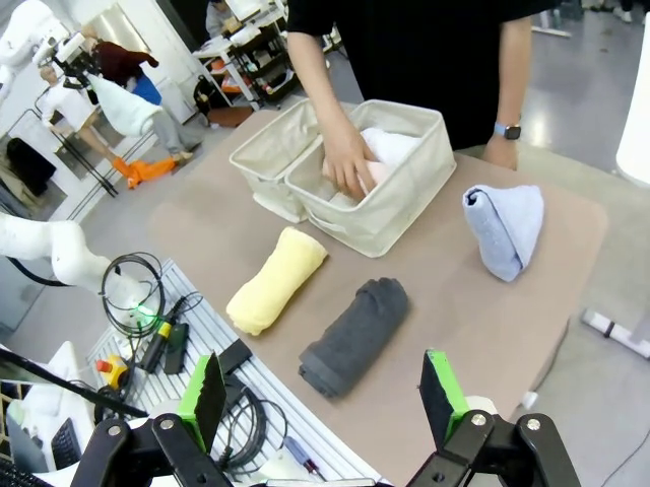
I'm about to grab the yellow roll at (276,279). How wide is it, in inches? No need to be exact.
approximately 3 inches
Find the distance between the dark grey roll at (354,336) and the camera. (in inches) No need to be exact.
approximately 21 inches
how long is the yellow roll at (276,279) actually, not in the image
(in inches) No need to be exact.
approximately 9 inches
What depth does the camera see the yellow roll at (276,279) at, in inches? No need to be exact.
approximately 26 inches
